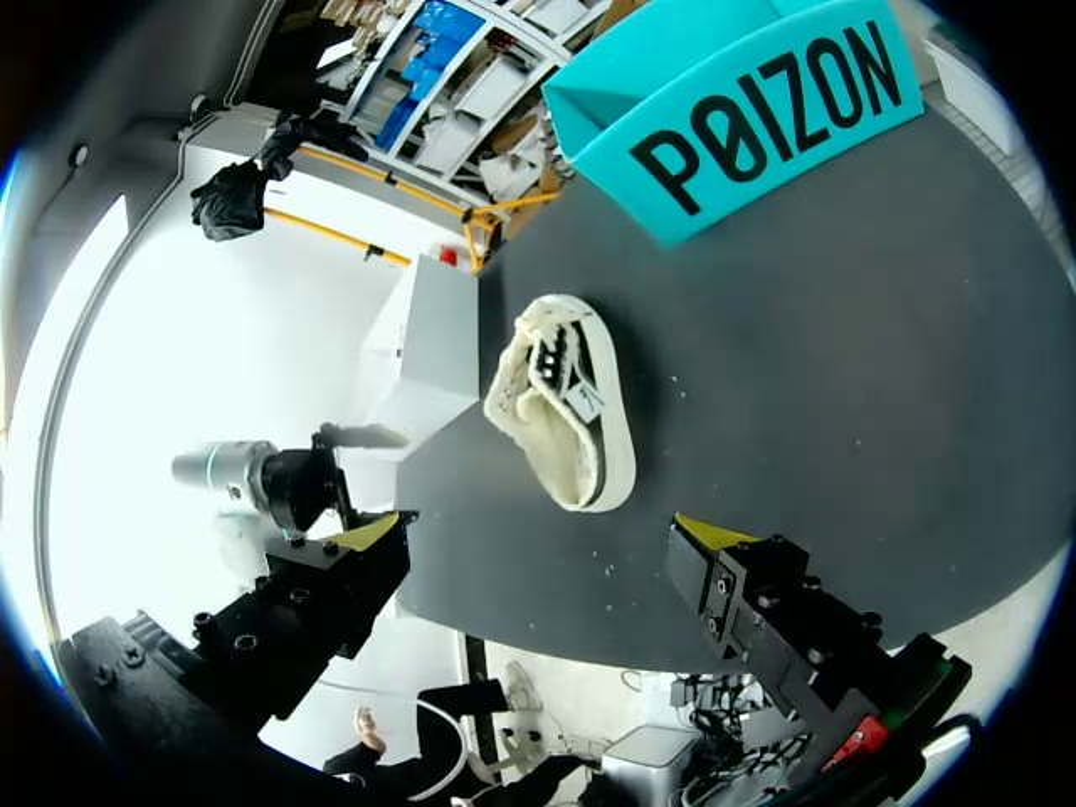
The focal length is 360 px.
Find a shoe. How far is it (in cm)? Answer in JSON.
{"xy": [565, 406], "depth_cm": 30.0}
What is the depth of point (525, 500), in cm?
43.0
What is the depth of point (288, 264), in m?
1.541
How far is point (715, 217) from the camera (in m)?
0.294
